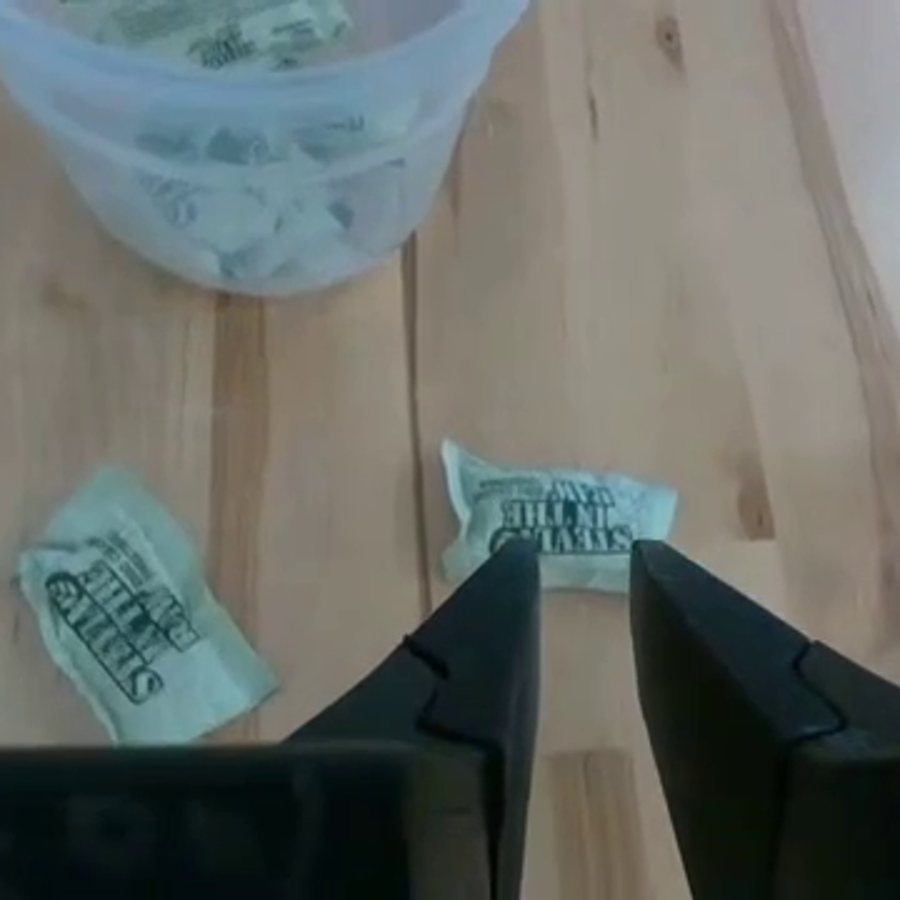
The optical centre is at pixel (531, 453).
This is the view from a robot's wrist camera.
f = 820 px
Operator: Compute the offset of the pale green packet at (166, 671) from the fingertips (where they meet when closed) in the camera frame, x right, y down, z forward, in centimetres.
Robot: [-8.0, 2.5, 4.8]
